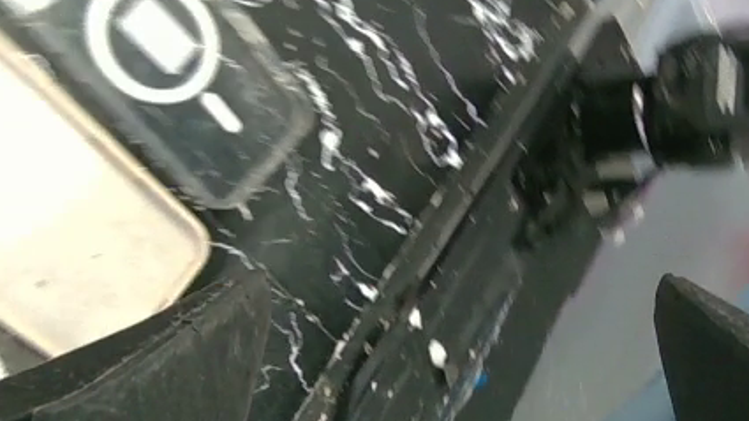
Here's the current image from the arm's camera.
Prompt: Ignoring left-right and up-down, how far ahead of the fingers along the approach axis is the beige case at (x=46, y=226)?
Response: Approximately 7.9 cm.

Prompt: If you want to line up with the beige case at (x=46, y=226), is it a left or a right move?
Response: Going by the photo, left.

